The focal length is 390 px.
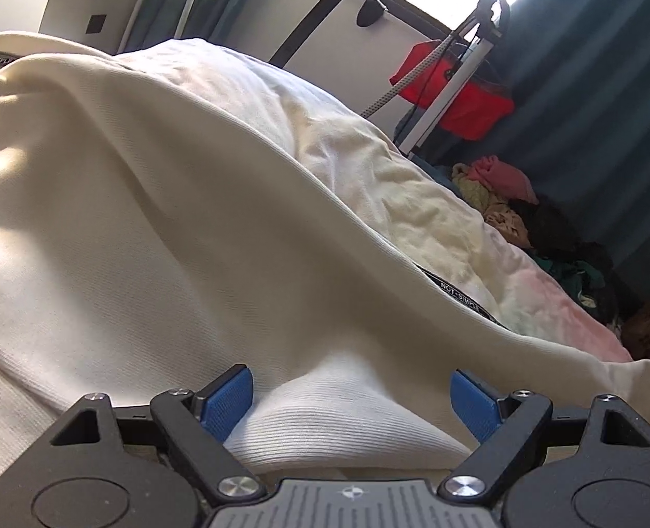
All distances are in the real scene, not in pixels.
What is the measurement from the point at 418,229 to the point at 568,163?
1.339m

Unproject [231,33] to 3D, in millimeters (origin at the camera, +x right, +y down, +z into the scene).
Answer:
(-430, -1025, 1469)

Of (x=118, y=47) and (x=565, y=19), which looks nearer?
(x=565, y=19)

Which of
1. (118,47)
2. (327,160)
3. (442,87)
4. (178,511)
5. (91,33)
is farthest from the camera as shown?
(118,47)

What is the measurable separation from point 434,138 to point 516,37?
21.07 inches

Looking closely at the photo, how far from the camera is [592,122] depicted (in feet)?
3.941

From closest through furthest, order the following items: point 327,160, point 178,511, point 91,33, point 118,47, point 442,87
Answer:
point 178,511 → point 327,160 → point 442,87 → point 91,33 → point 118,47

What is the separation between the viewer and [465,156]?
1394 millimetres

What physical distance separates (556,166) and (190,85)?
1503mm

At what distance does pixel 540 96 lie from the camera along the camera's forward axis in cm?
122.5

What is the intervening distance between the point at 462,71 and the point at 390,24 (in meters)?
0.676

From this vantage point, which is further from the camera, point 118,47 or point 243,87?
point 118,47

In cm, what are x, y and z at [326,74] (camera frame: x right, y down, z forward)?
(-0.4, -79.0, 148.0)

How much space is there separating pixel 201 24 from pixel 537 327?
1670 millimetres

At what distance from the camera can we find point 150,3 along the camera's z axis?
1.302m

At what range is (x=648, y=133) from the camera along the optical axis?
1.116 m

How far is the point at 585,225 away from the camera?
1.382 metres

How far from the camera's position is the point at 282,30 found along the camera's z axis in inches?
56.50

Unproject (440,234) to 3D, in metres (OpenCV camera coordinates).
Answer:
(0.126, -0.033, 0.412)

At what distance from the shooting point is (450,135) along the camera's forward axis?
130.6 centimetres

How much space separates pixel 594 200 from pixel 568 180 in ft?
0.497

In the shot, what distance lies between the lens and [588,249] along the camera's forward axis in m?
1.160

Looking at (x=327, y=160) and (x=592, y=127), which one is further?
(x=592, y=127)
